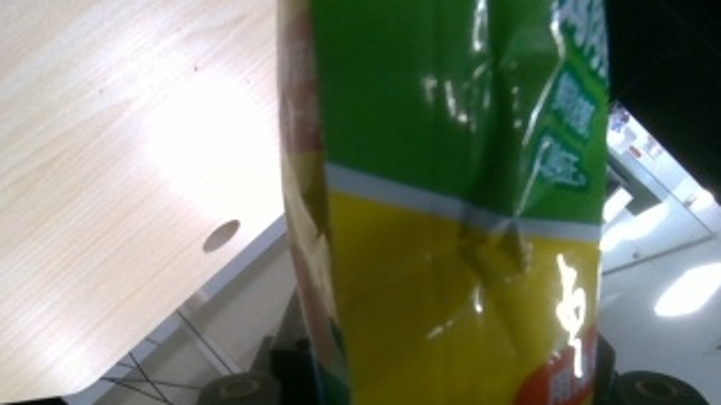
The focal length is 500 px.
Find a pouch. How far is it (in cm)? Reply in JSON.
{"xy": [449, 284], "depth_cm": 6.0}
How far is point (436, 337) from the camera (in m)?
0.061
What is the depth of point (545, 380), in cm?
6.5
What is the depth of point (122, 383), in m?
1.692
